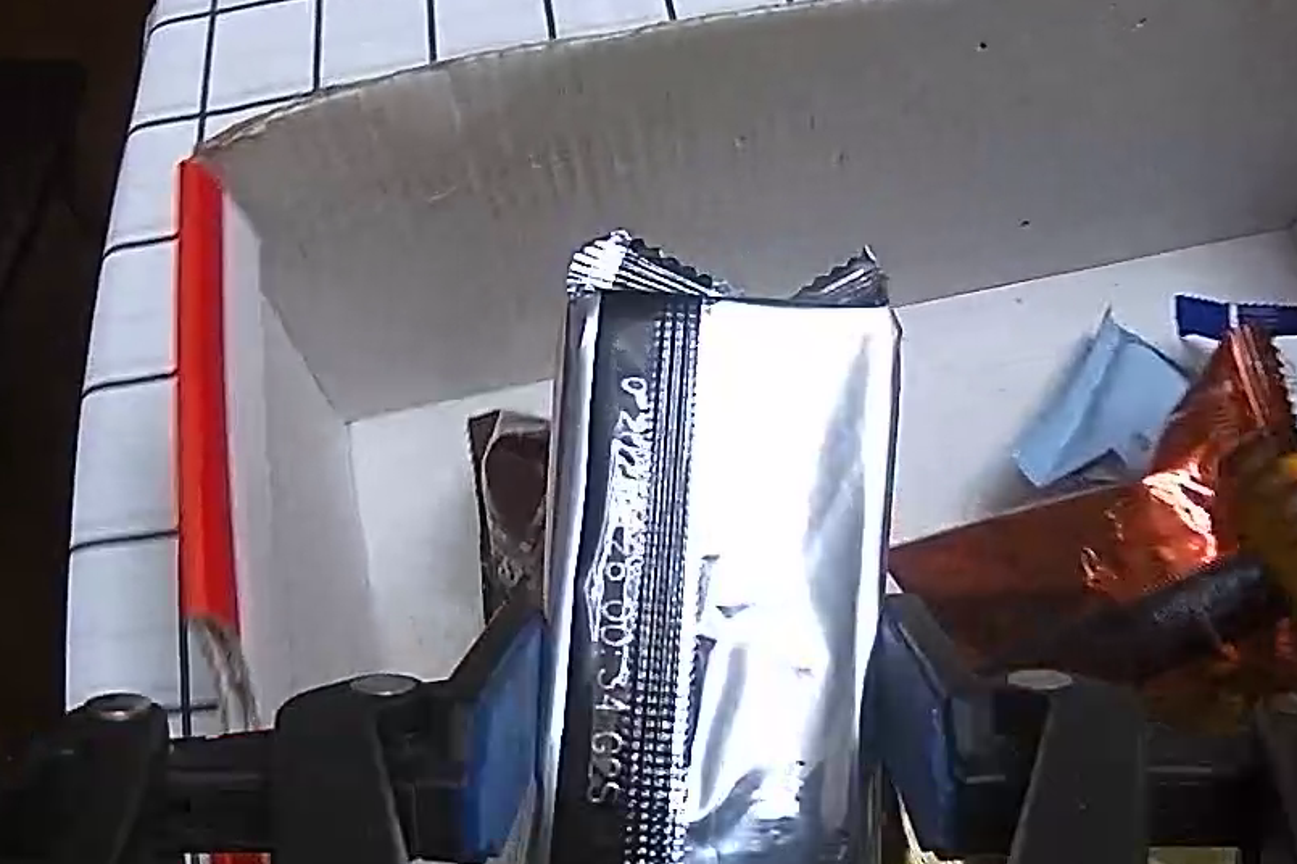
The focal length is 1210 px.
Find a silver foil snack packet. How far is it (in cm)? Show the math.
Pixel: (717, 424)
Edges: (546, 595), (879, 611)
Size in the image = √((879 - 546)² + (611 - 595)²) = 333 px
Real size ≈ 4.0 cm
Depth = focal length · real size / size in the image = 1210 · 4.0 / 333 = 14.5 cm
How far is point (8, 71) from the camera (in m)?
0.786
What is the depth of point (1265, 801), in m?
0.079
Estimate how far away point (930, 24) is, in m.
0.235
